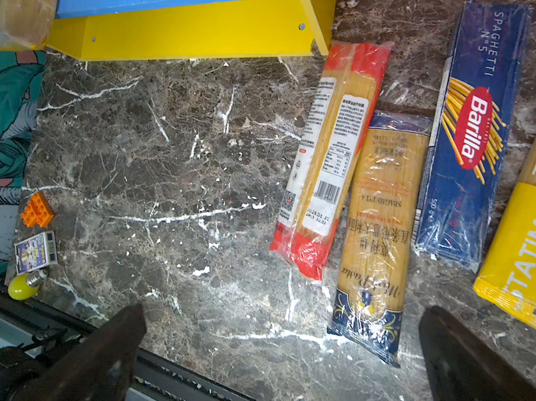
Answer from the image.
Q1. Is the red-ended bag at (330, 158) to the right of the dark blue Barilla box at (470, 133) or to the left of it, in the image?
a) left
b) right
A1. a

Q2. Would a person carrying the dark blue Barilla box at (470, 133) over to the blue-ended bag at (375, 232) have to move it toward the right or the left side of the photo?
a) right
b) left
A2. b

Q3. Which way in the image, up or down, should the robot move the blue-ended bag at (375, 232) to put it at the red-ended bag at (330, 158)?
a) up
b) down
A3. a

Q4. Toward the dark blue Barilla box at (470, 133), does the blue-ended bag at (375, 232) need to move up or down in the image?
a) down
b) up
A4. b

